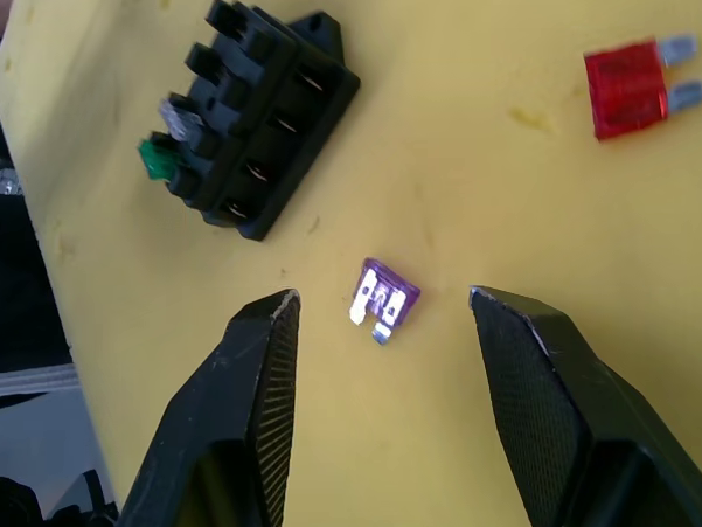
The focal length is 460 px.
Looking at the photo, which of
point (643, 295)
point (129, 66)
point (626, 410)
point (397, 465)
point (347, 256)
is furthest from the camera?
point (129, 66)

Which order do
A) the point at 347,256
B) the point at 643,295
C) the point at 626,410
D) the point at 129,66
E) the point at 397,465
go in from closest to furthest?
1. the point at 626,410
2. the point at 643,295
3. the point at 397,465
4. the point at 347,256
5. the point at 129,66

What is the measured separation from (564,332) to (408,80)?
0.273 feet

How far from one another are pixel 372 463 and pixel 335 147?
0.090 m

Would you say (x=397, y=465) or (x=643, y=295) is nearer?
(x=643, y=295)

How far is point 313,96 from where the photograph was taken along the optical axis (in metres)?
0.138

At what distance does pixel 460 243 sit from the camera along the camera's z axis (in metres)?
0.110

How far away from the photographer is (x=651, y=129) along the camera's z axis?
87mm

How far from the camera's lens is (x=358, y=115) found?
5.34 inches

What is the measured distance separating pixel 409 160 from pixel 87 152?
22.5cm

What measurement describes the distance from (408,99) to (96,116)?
216mm

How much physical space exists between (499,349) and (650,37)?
69mm

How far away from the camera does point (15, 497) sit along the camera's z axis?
0.806ft

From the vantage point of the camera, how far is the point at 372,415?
0.383 feet

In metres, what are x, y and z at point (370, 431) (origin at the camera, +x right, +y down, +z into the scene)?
(0.005, 0.043, 0.116)

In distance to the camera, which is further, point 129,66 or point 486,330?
point 129,66

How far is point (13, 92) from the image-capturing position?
395mm

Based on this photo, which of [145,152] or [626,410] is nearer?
[626,410]

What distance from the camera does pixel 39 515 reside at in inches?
9.75

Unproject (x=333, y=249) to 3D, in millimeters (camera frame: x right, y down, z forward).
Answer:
(-5, -4, 135)

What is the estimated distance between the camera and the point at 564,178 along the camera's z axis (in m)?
0.096

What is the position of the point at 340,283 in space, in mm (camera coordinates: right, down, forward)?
(-3, 6, 132)
